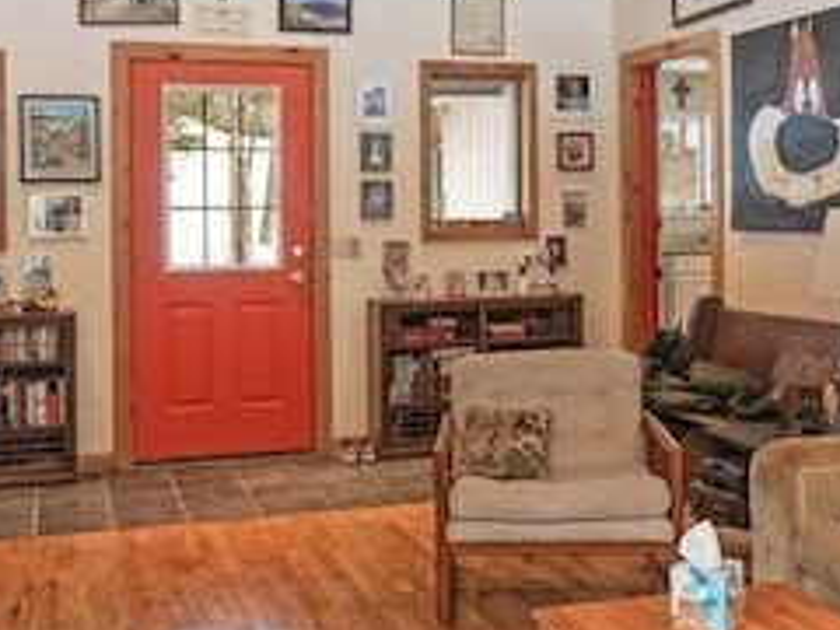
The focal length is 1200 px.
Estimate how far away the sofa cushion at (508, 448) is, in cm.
390.2
